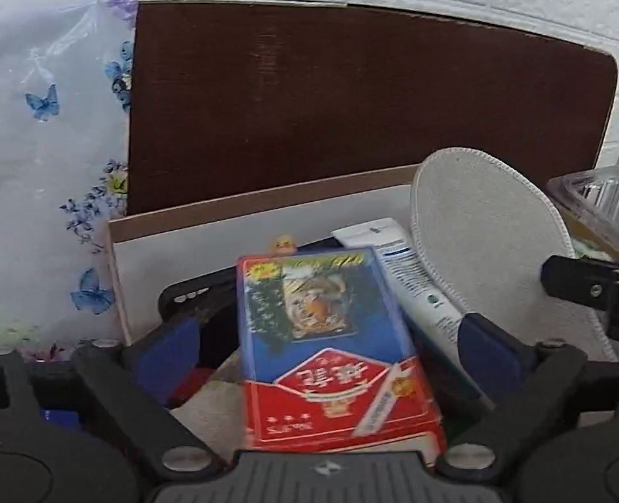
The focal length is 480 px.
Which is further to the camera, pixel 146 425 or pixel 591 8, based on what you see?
pixel 591 8

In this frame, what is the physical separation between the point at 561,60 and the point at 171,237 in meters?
0.355

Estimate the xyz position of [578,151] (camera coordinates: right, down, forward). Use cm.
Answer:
(28.2, -9.9, 43.9)

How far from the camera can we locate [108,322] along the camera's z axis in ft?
0.975

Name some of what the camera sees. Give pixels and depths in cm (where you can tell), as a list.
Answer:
- brown cardboard box (267, 197): 28.6 cm
- dark brown board (365, 102): 29.8 cm
- white tube (414, 276): 21.2 cm
- card pack (333, 346)

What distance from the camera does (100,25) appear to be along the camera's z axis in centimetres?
20.2

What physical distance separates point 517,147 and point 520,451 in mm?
380

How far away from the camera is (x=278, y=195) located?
288mm

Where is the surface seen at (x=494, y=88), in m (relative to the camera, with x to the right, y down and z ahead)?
(0.146, -0.127, 0.342)

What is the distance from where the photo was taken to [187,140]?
25.9 centimetres

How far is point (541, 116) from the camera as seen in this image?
38.4cm

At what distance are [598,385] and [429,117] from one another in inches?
11.02

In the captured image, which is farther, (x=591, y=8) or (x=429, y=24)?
(x=591, y=8)

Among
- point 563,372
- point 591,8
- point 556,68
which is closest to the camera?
point 563,372

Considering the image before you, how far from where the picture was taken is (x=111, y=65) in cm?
21.5

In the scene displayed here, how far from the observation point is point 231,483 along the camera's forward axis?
60 millimetres

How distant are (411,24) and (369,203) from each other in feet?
0.403

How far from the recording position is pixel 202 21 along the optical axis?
0.226 meters
